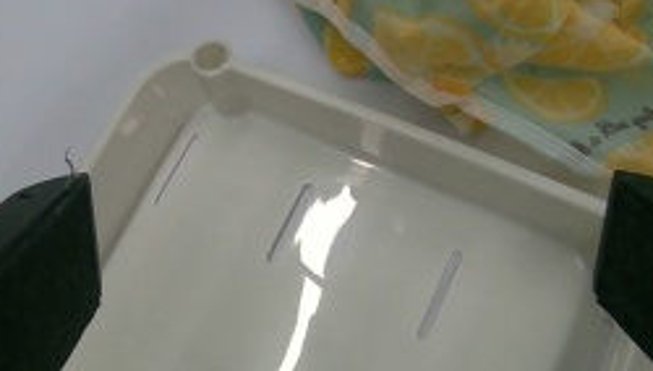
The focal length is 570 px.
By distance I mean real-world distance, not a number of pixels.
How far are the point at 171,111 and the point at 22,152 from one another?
80mm

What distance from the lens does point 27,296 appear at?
7.2cm

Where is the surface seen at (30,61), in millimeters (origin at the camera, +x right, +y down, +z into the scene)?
(-147, -61, 267)

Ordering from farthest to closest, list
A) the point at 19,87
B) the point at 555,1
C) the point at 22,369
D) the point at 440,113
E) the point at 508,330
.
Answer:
1. the point at 19,87
2. the point at 440,113
3. the point at 508,330
4. the point at 555,1
5. the point at 22,369

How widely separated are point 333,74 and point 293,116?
0.034 meters

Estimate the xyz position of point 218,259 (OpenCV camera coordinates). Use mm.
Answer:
(-44, 30, 226)

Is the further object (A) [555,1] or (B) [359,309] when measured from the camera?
(B) [359,309]

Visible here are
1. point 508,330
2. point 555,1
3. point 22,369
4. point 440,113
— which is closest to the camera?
point 22,369

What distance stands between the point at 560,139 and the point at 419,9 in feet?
0.197

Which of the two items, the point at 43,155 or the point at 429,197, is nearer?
the point at 429,197

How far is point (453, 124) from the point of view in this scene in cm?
23.1

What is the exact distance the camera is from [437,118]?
236mm

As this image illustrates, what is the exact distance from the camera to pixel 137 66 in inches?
10.23

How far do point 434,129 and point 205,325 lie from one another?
0.395ft

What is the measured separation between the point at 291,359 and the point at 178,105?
0.368 feet

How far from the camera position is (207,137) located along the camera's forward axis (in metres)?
0.242

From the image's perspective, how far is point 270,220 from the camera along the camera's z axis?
0.229 m

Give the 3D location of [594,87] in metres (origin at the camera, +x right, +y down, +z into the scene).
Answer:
(0.082, -0.030, 0.178)

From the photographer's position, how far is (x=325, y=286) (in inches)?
8.62

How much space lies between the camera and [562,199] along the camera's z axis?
187 mm

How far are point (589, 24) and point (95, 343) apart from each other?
20.7 centimetres

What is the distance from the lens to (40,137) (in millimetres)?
254

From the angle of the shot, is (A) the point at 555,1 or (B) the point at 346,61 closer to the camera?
(A) the point at 555,1
